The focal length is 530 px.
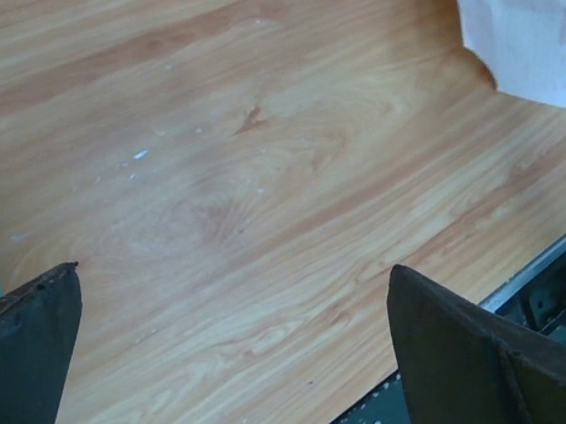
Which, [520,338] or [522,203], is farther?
[522,203]

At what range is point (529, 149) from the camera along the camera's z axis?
0.465m

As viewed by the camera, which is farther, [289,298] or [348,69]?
[348,69]

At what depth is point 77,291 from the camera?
0.459 ft

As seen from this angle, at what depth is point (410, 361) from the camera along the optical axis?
0.436 ft

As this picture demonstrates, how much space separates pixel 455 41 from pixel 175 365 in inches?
12.50

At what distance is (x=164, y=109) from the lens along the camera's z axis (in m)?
0.303

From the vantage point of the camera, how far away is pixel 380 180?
1.258 ft

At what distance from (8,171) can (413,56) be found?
0.952 feet

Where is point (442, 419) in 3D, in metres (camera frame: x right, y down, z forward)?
(0.032, 0.043, 0.112)

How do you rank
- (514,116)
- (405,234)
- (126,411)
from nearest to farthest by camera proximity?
(126,411) → (405,234) → (514,116)

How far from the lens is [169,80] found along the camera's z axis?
0.305 m

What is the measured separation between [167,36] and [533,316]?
35.8 centimetres

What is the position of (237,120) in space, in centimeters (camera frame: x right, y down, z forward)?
(-2.9, -5.6, 32.7)

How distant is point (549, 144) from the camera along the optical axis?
0.478 meters

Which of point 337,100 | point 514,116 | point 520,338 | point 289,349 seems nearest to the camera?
point 520,338

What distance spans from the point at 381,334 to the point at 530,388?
1.009 feet

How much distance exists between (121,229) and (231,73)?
0.117 meters

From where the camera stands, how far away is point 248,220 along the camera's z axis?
330 mm

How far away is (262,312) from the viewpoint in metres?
0.333

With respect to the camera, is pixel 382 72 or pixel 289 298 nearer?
pixel 289 298

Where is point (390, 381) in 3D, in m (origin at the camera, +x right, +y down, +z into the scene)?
(0.075, 0.120, 0.384)

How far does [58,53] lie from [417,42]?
0.257 metres
